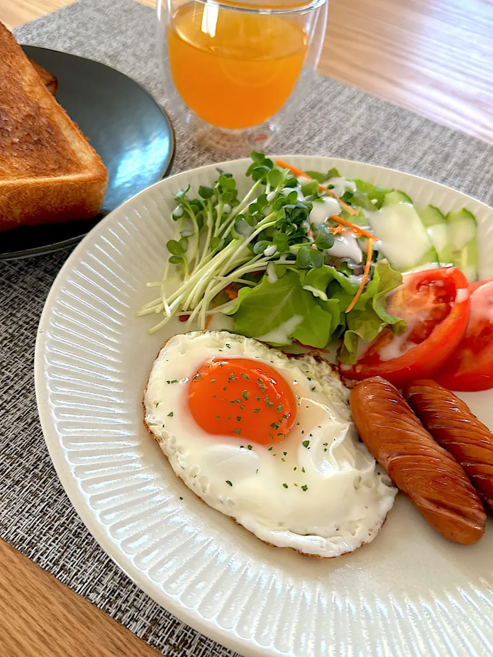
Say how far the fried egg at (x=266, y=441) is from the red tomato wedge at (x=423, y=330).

0.094 metres

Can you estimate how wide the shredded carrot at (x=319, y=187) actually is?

0.002 metres

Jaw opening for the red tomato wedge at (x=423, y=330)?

0.039 metres

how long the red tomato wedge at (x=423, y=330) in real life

0.067 metres

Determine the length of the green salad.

0.160 metres

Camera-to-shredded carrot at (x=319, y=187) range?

0.371 metres

